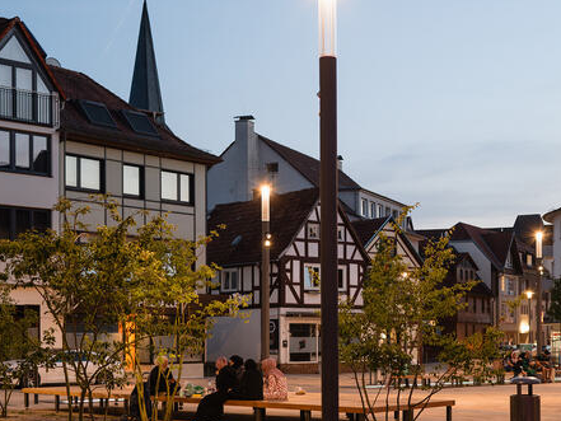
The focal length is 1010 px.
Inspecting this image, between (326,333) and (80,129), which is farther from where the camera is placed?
(80,129)

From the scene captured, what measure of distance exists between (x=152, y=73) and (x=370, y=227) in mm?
16550

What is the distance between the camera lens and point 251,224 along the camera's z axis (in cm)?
5530

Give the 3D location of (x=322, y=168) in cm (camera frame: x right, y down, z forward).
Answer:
(50, -49, 1189)

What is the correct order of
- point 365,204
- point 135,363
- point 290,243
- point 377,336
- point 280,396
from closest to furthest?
point 377,336 < point 135,363 < point 280,396 < point 290,243 < point 365,204

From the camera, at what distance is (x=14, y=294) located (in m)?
40.7

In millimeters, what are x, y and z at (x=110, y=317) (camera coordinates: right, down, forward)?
(-1798, 1135, 10889)

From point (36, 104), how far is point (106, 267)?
105 feet

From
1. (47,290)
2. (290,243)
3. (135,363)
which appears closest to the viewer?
(47,290)

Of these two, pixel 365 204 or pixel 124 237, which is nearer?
pixel 124 237

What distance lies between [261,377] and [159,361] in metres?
2.80

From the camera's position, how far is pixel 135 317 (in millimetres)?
12727

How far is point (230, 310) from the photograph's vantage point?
16659mm

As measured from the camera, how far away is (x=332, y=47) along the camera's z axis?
11.7 meters

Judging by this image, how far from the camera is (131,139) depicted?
144 ft

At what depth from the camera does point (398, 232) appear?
13020 mm

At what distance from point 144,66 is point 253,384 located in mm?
47201

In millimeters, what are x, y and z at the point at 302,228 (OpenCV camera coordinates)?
(1150, 934, 52898)

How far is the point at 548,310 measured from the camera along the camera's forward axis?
76.7 meters

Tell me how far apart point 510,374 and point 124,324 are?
85.9 feet

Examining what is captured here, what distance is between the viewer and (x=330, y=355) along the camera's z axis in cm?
1106

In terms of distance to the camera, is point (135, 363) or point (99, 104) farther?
point (99, 104)

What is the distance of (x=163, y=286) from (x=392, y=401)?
33.2 feet
